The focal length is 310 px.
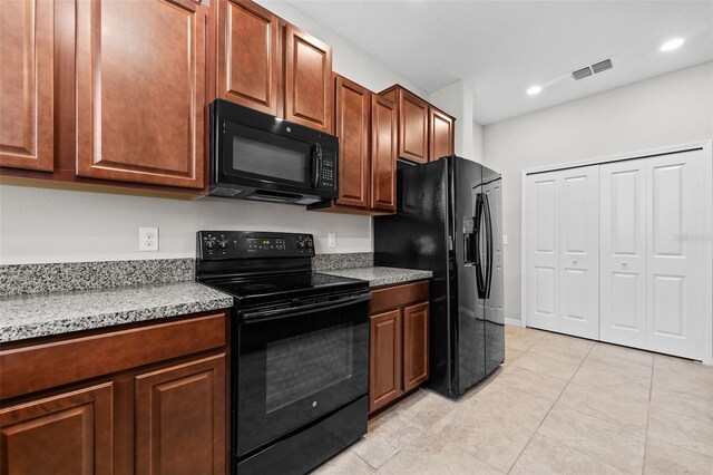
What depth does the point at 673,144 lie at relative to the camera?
3.14 m

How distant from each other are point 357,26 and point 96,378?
9.18ft

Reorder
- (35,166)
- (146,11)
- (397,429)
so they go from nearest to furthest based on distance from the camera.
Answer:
(35,166), (146,11), (397,429)

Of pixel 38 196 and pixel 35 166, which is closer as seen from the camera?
pixel 35 166

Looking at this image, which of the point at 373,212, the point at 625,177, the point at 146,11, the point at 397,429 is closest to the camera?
the point at 146,11

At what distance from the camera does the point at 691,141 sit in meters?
3.05

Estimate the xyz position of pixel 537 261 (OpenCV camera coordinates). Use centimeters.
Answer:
(234, 31, 402)

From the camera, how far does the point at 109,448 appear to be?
1031mm

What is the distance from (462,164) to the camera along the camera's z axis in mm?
2336

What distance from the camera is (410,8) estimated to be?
2.34 m

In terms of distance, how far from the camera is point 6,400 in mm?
866

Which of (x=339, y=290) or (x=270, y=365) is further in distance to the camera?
(x=339, y=290)

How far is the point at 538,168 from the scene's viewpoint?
3998 millimetres

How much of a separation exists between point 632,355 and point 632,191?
5.64ft

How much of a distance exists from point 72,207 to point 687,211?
4841 millimetres

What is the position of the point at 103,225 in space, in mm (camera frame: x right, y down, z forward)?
(-1241, -57, 1524)

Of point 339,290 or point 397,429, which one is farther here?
point 397,429

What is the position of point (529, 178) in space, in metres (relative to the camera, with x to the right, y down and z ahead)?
(2.28, -0.77, 4.09)

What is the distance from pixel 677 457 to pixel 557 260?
8.10 feet

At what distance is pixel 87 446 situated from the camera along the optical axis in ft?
3.26

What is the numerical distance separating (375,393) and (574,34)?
3.24 metres

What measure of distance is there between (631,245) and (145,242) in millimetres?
4433

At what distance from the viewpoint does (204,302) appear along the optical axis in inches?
47.9
